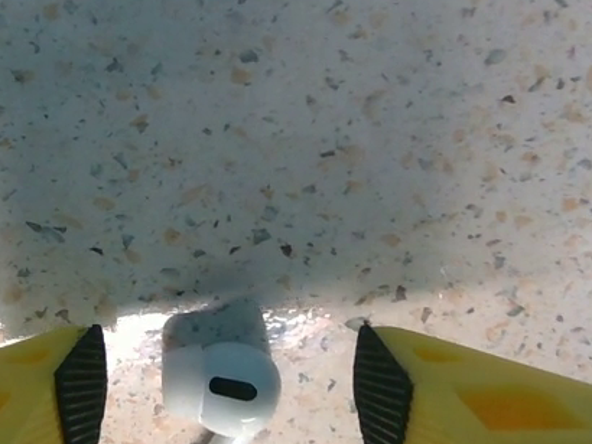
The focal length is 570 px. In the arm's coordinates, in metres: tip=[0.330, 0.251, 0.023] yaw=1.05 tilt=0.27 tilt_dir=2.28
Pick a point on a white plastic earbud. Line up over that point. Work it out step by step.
White plastic earbud: pixel (224, 385)
Where the gripper would land: (228, 345)
Gap right in the image ≈ -0.001 m
Gap up in the image ≈ -0.006 m
Image right, in the arm's axes = (cos(yaw), sin(yaw)) = (cos(1.05), sin(1.05)) = (0.498, 0.867)
Image up, in the arm's axes = (-sin(yaw), cos(yaw)) = (-0.867, 0.498)
Move = gap right × image right + gap up × image up = -0.001 × (0.498, 0.867) + (-0.006) × (-0.867, 0.498) = (0.005, -0.004) m
New position = tip + move = (0.330, 0.251) + (0.005, -0.004) = (0.335, 0.247) m
Length of the move = √(0.005² + (-0.004)²) = 0.006 m
Lined up before moving (within 0.02 m)? 0.006 < 0.02, so yes
